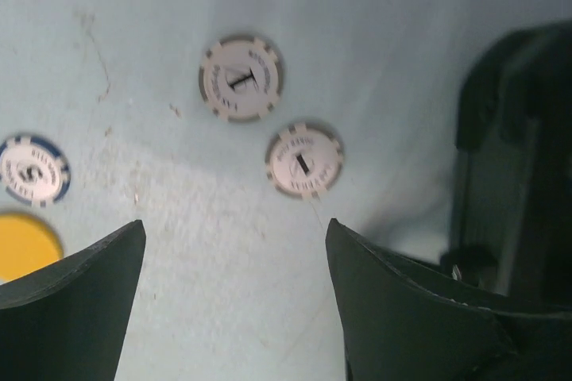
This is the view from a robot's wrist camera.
The grey-and-white poker chip @ (303,158) — how wide is it in reality?

~4 cm

How far does the camera sit from the grey-and-white poker chip @ (303,158)?

~18 cm

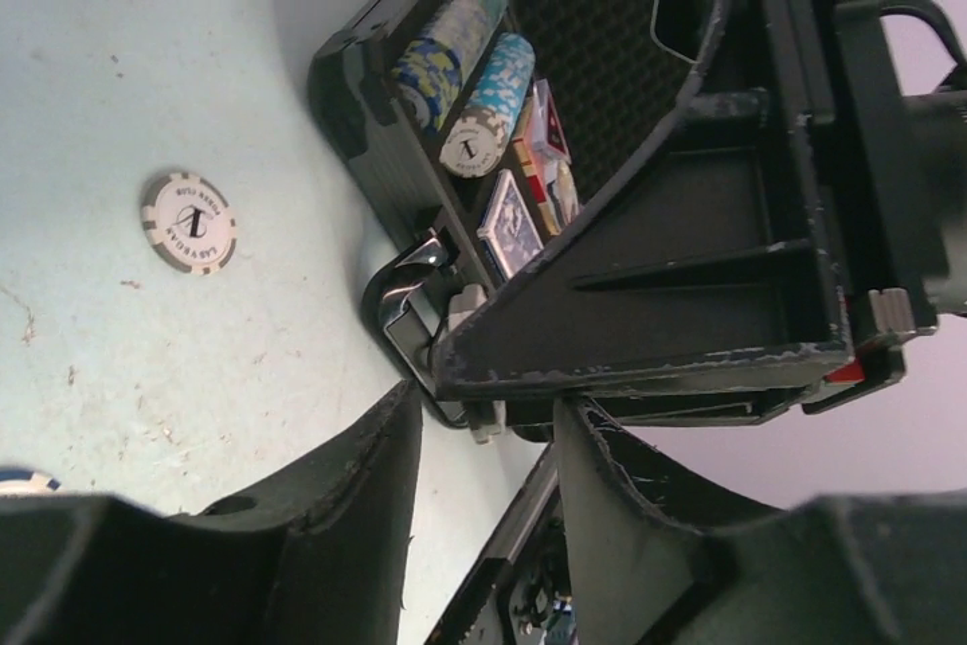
The chip @ (186,214) — how wide is it in reality?

~4 cm

How far does the camera sit from the chip @ (186,214)?

~22 cm

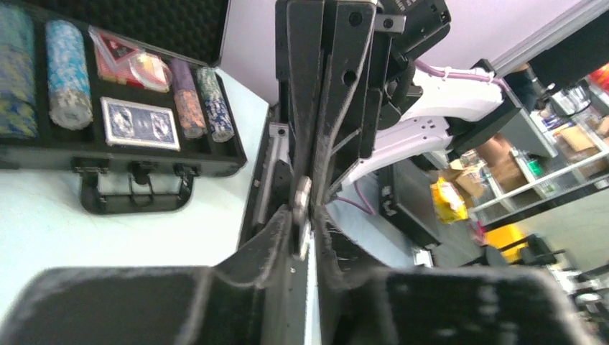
The blue-backed card deck — how wide is it in reality?

~9 cm

How far does the camera sit from the blue-backed card deck?

~41 cm

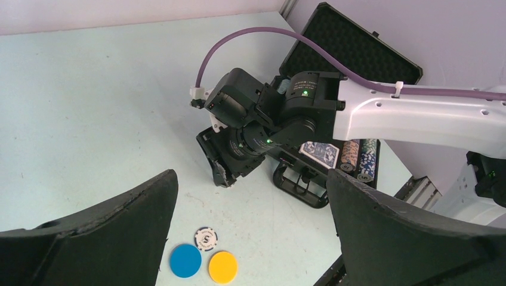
The poker chip @ (206,236) — how wide is it in reality?

~4 cm

How far does the camera sit from the poker chip @ (206,236)?

~44 cm

